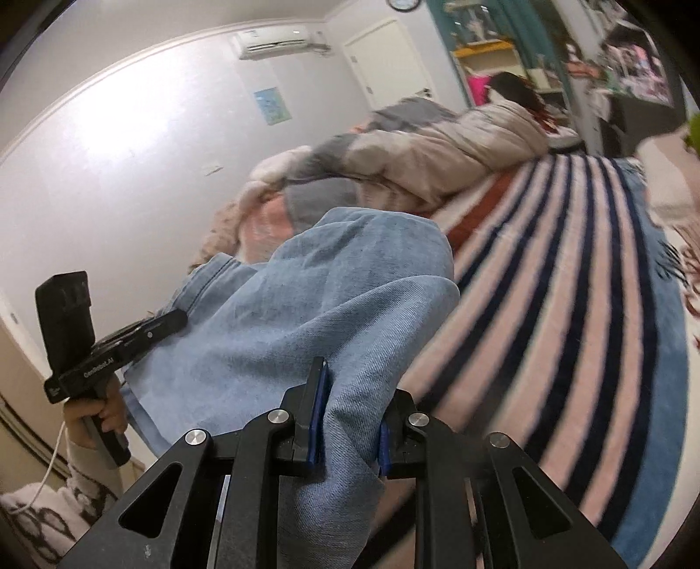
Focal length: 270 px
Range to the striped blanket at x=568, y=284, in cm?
Maybe 31.8 cm.
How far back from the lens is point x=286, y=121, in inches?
Depth: 89.6 in.
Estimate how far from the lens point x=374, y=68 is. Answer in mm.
It's 2404 mm away.
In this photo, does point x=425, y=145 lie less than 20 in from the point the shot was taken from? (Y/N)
N.
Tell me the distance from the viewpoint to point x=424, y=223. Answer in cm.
Maybe 14.3 cm.
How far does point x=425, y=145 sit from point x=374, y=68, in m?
About 2.972 m apart.
